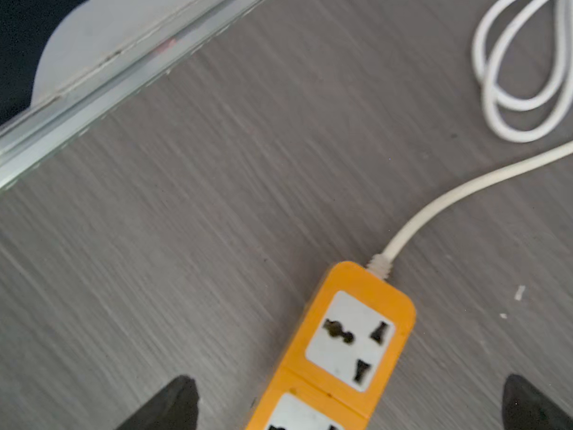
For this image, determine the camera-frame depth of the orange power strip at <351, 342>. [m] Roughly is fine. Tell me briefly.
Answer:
Looks like 0.14 m.
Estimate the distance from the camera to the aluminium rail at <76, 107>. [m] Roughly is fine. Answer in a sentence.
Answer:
I'd say 0.21 m.
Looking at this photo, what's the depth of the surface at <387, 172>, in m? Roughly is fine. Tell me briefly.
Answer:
Approximately 0.19 m.
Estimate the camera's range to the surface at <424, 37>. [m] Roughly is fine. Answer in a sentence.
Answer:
The camera is 0.21 m from the surface at <424, 37>.
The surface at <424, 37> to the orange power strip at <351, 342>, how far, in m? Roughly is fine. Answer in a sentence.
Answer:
The distance is about 0.19 m.
